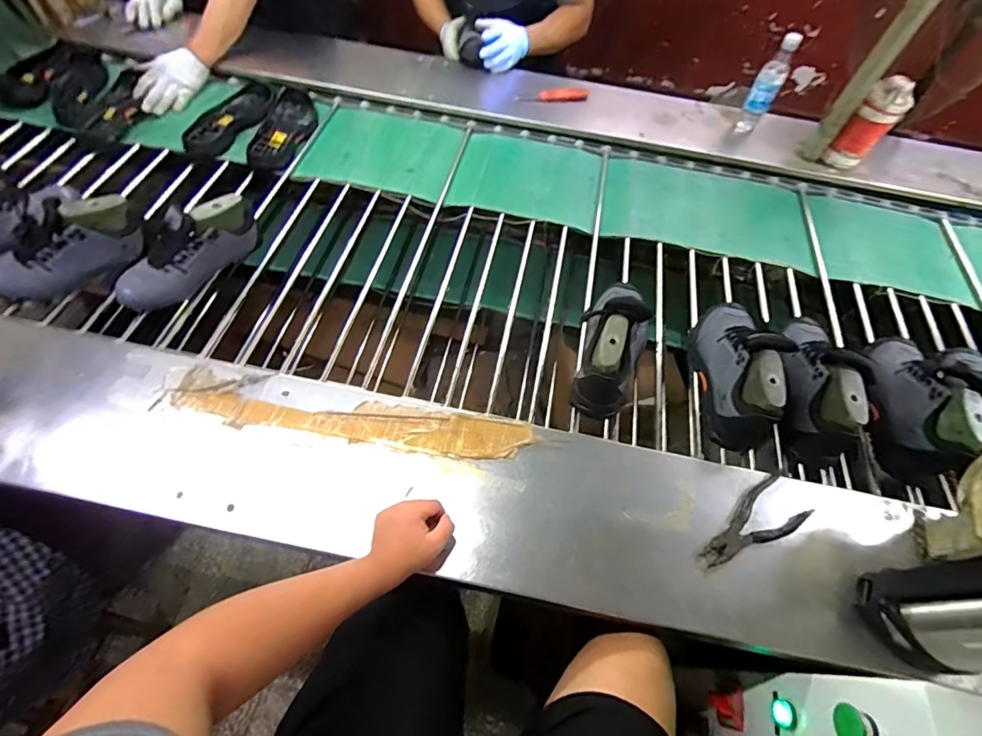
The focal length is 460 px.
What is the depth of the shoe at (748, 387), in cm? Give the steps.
Edge pixels: (738, 305), (738, 453)
Actual size parallel to the image plane ≈ 25.5 cm
Size in the image = 453 - 305 = 148 px
Distance from the camera = focal length × actual size / size in the image = 460 × 25.5 / 148 = 79.3 cm
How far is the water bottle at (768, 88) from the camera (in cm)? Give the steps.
Edge pixels: (796, 31), (740, 134)
Actual size parallel to the image plane ≈ 29.7 cm
Size in the image = √((796 - 740)² + (134 - 31)²) = 117 px
Distance from the camera = focal length × actual size / size in the image = 460 × 29.7 / 117 = 116.8 cm
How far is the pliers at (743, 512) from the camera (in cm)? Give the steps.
Edge pixels: (698, 553), (777, 481)
Actual size parallel to the image plane ≈ 15.1 cm
Size in the image = √((777 - 698)² + (553 - 481)²) = 107 px
Distance from the camera = focal length × actual size / size in the image = 460 × 15.1 / 107 = 64.9 cm
